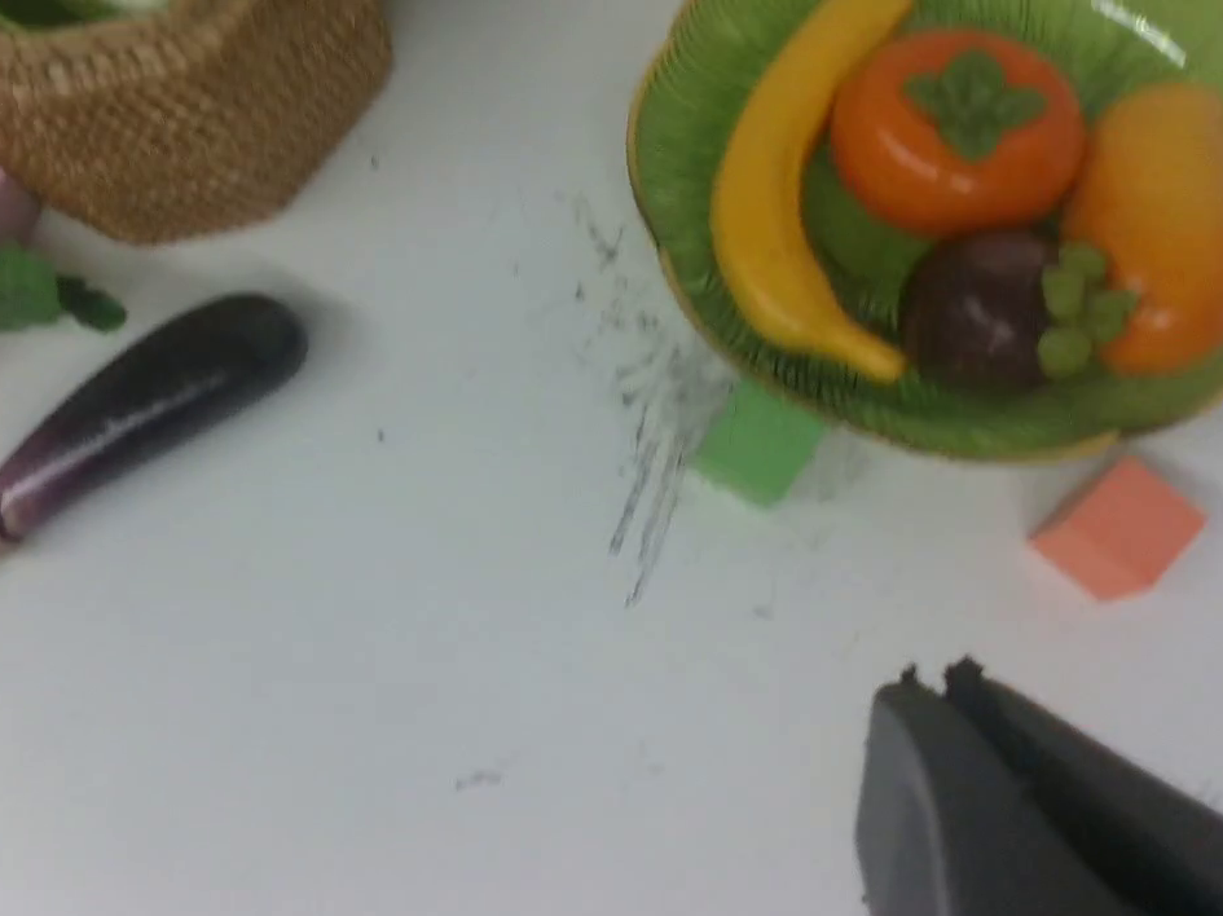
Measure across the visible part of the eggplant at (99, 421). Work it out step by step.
Actual size ≈ 3.6 cm
Edges: (79, 389), (130, 469)
Size in pixels = √((130 − 79)² + (469 − 389)²) = 95 px
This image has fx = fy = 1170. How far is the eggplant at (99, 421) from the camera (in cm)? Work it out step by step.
Depth = focal length × actual size ÷ size in pixels = 1170 × 3.6 ÷ 95 = 44.3 cm
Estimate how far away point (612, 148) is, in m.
0.508
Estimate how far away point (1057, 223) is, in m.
0.443
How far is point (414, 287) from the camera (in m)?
0.493
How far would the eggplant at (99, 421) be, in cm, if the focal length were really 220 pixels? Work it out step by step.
Depth = focal length × actual size ÷ size in pixels = 220 × 3.6 ÷ 95 = 8.3 cm
